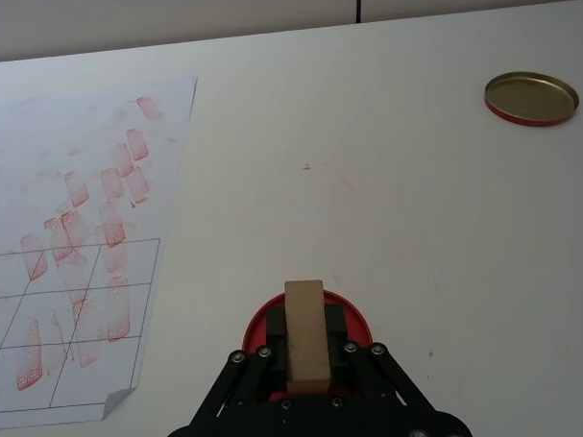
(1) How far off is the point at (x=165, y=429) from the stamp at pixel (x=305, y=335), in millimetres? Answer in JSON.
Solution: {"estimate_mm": 85}
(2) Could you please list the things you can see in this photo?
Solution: I can see a black gripper holding a tan block, a round red object beneath it, a shallow gold-coloured round lid, and a marked sheet of paper on a white table.
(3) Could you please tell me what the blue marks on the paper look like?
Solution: The marks on the paper are actually red rather than blue, and they look like smudgy, roughly rectangular prints.
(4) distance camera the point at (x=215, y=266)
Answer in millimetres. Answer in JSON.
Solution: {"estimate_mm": 234}
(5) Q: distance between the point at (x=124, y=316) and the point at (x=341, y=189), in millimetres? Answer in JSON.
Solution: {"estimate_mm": 158}
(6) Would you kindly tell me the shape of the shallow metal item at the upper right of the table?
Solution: It is round, with a low raised rim.
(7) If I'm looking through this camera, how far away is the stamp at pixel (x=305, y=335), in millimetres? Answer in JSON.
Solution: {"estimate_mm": 157}
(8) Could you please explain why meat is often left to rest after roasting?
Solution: Resting lets the juices settle back through the meat, so less is lost when it is carved.
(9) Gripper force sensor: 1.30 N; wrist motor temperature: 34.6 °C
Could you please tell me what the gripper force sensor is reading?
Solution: The gripper force sensor is reading 1.30 N.
